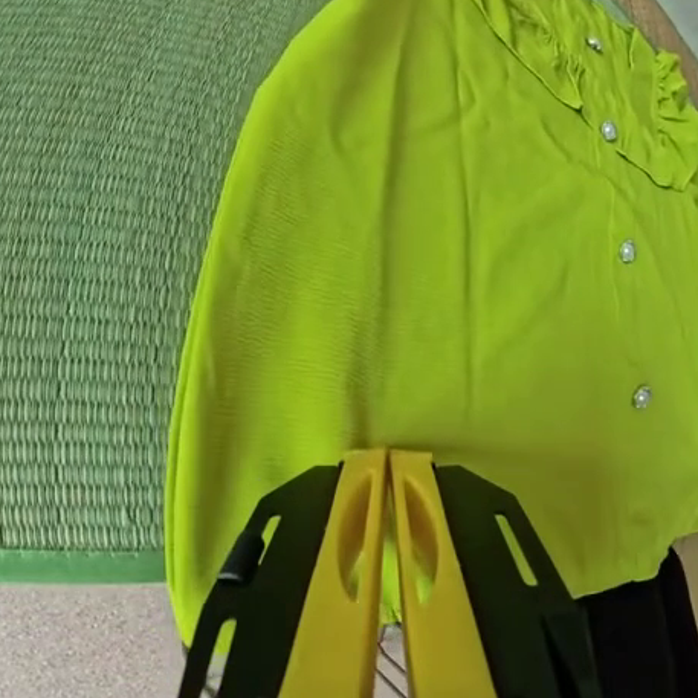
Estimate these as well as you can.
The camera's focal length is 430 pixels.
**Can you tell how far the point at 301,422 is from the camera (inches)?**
7.5 in.

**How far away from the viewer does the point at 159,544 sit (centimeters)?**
15.6 cm.

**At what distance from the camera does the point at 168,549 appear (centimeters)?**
14.9 cm.

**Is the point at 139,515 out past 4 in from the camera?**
Yes.

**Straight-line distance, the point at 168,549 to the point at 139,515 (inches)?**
0.7 in.

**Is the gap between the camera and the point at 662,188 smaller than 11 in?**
No.

